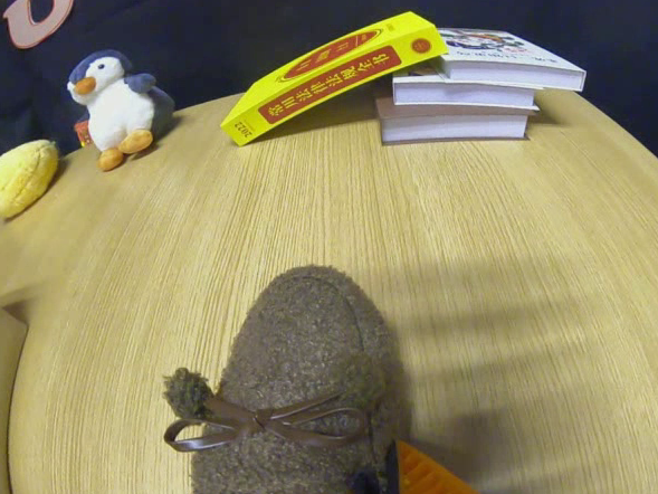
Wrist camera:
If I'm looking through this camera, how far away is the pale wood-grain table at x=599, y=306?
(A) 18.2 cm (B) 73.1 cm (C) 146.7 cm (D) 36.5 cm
(A) 18.2 cm
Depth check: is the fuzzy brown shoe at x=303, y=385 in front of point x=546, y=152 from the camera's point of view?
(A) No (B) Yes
(B) Yes
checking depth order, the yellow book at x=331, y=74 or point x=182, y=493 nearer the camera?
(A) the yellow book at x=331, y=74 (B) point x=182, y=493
(B) point x=182, y=493
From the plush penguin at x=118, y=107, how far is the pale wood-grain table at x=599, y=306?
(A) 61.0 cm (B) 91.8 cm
(A) 61.0 cm
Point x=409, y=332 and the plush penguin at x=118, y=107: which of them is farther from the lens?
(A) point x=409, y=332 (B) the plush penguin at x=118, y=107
(B) the plush penguin at x=118, y=107
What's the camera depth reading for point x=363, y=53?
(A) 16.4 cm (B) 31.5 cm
(B) 31.5 cm
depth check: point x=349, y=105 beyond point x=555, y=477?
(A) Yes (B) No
(A) Yes
